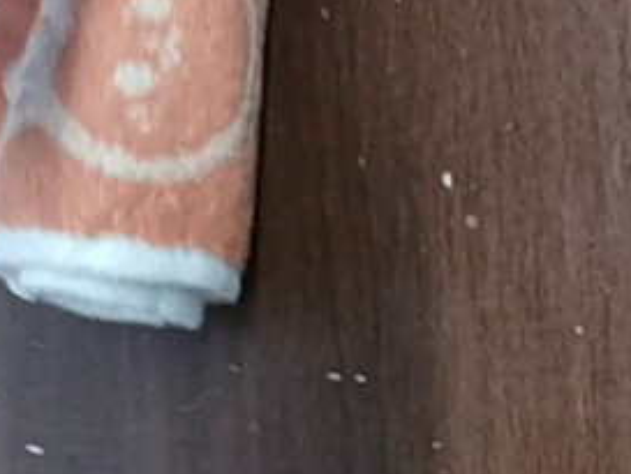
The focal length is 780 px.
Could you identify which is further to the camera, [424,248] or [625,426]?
[424,248]

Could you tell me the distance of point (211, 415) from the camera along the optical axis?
169 mm

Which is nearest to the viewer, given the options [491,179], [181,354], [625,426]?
[625,426]

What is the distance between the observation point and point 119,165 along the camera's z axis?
0.131 meters

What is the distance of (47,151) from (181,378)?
6.6cm

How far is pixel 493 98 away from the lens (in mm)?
148

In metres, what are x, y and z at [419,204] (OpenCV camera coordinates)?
(0.020, -0.006, 0.153)

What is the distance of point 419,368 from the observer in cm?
14.7

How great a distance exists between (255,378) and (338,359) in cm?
2.0

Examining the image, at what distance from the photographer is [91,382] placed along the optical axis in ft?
0.620

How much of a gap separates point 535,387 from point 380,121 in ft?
0.205

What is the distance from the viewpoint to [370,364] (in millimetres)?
152

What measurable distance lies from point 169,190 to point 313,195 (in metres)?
0.040

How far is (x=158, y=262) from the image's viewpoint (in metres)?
0.132

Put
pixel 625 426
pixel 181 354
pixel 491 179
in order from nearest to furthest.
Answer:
pixel 625 426 < pixel 491 179 < pixel 181 354

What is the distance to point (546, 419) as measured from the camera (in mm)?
133

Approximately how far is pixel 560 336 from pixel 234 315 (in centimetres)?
7.1

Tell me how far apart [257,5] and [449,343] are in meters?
0.076

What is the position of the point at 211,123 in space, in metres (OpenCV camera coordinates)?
(-0.019, -0.020, 0.139)

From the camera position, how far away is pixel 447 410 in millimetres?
143

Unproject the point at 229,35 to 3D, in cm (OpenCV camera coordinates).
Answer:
(-1.6, -3.8, 14.2)

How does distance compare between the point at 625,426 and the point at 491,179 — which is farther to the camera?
the point at 491,179
